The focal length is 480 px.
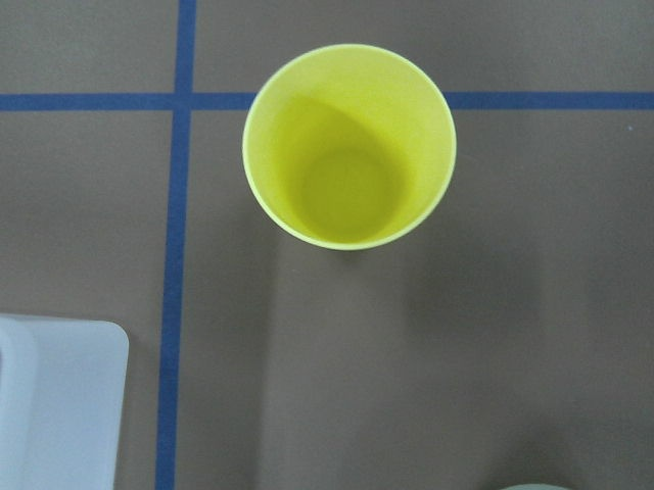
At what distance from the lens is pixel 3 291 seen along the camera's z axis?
0.252 m

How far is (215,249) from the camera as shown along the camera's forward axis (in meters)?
0.250

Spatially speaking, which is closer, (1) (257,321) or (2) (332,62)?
(2) (332,62)

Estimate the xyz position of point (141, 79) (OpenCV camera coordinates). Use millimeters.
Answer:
(-102, -93, 261)

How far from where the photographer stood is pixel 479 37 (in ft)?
0.838

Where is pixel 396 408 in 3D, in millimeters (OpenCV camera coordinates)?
(35, 81, 239)

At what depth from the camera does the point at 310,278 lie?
0.247m

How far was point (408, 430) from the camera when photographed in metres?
0.238

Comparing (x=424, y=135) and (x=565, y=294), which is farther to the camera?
(x=565, y=294)

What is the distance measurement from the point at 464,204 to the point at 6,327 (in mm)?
204

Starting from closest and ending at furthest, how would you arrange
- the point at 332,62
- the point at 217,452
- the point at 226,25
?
1. the point at 332,62
2. the point at 217,452
3. the point at 226,25

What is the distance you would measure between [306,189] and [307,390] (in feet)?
0.340

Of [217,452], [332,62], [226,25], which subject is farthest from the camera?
[226,25]

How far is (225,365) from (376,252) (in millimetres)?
97

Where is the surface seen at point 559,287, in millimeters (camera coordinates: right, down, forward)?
(118, 20, 241)

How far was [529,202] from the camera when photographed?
0.807ft

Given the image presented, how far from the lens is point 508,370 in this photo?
23.9 centimetres

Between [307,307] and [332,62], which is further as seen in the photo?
[307,307]

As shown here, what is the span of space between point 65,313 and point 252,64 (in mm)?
166

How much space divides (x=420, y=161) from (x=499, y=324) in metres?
0.096

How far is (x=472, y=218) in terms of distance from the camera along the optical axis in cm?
24.6

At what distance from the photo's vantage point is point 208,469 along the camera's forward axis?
240mm

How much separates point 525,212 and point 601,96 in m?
0.075
